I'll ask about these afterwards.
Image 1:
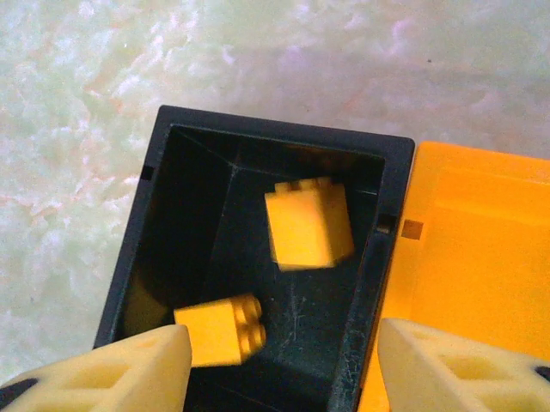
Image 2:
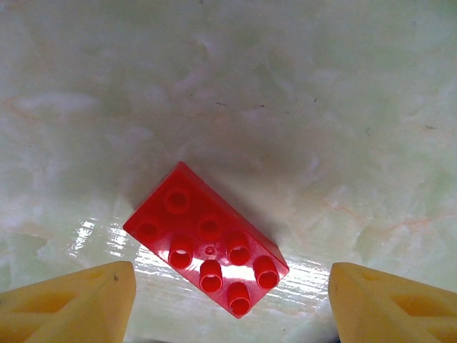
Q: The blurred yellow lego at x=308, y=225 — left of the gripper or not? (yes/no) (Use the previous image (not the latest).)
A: no
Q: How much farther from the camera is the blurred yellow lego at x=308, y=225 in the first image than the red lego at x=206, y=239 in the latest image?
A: 2.5 inches
